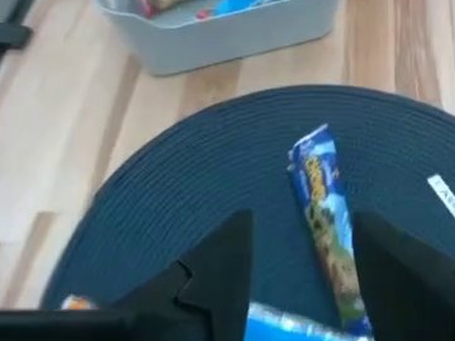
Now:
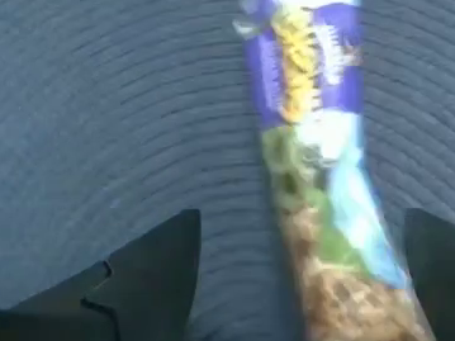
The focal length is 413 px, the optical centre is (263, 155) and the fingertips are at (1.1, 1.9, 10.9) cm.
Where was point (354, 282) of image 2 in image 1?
[349, 264]
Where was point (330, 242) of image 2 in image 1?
[336, 248]
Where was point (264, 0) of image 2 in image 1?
[297, 154]
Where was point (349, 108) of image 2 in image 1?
[338, 192]
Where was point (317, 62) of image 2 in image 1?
[323, 175]
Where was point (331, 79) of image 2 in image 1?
[329, 181]
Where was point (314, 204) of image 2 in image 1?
[328, 232]
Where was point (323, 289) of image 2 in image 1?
[337, 268]
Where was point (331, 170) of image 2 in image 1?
[335, 217]
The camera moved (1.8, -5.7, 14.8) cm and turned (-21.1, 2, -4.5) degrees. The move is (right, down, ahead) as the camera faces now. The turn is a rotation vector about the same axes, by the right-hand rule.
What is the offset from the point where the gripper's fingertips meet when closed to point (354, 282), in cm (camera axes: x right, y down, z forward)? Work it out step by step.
In image 1: (349, 264)
Lens distortion: small
Without the rotation = (349, 264) rotated by (21.1, -2, 4.5) degrees = (329, 115)
Parallax in y = 115 − 282 = -167 px
Pixels from centre = 115 − 155 = -40 px
Depth = (focal length × move down − pixels from centre × move ahead) / parallax = (413 × (-5.7) − (-40) × 14.8) / (-167) = (-2354.1 − (-592)) / (-167) = -1762.1 / (-167) = 10.6 cm
Right of the camera = (x − centre x) × depth / focal length = (354 − 263) × 10.6 / 413 = 2.3 cm
Down from the camera = (y − centre y) × depth / focal length = (282 − 155) × 10.6 / 413 = 3.3 cm
From the fingertips = (right, down, depth) − fingertips = (2.3, 3.3, 10.6) − (1.1, 1.9, 10.9) = (1.2, 1.4, -0.3) cm
If I closed now, would that point be between the fingertips? maybe
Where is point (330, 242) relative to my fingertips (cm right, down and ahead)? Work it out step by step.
In image 1: (336, 248)
Lens distortion: small
Without the rotation = (336, 248) rotated by (21.1, -2, 4.5) degrees = (319, 99)
Parallax in y = 99 − 242 = -143 px
Pixels from centre = 99 − 155 = -56 px
Depth = (focal length × move down − pixels from centre × move ahead) / parallax = (413 × (-5.7) − (-56) × 14.8) / (-143) = (-2354.1 − (-828.8)) / (-143) = -1525.3 / (-143) = 10.7 cm
Right of the camera = (x − centre x) × depth / focal length = (330 − 263) × 10.7 / 413 = 1.7 cm
Down from the camera = (y − centre y) × depth / focal length = (242 − 155) × 10.7 / 413 = 2.3 cm
From the fingertips = (right, down, depth) − fingertips = (1.7, 2.3, 10.7) − (1.1, 1.9, 10.9) = (0.6, 0.4, -0.2) cm
If I closed now, would that point be between the fingertips? yes
